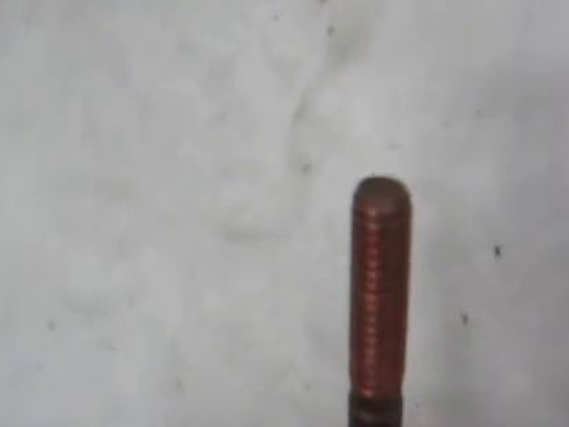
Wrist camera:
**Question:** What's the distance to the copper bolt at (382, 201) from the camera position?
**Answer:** About 0.088 m.

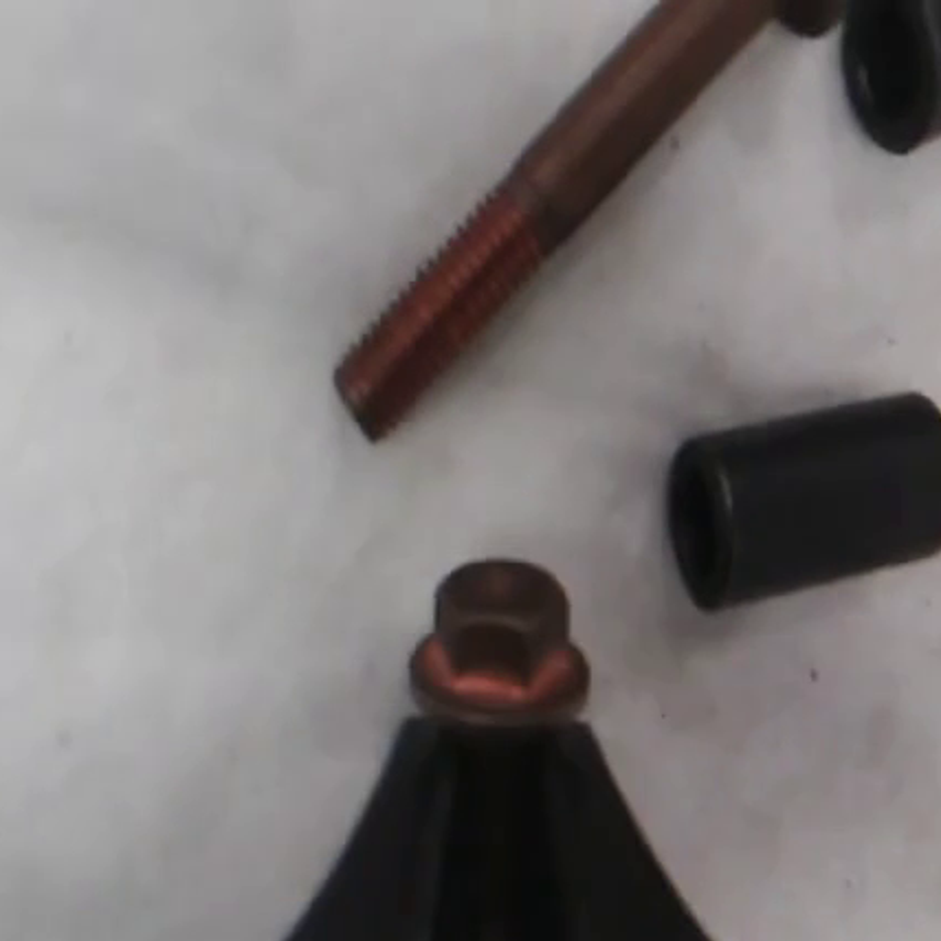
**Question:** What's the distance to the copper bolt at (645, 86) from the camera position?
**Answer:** About 0.111 m.

